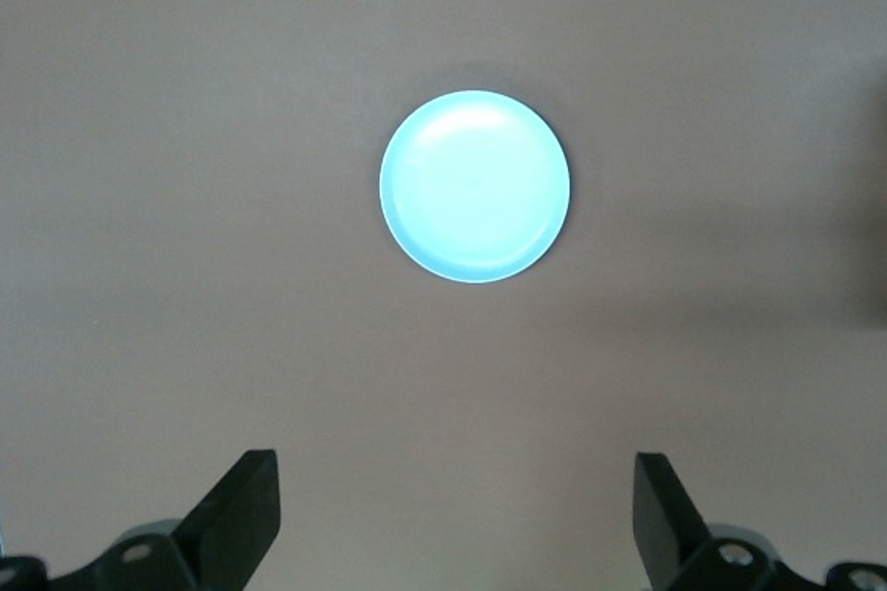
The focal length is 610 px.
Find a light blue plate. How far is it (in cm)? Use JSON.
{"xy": [476, 188], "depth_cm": 59.7}
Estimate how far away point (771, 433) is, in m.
0.619
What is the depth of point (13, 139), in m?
0.640
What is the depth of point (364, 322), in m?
0.640
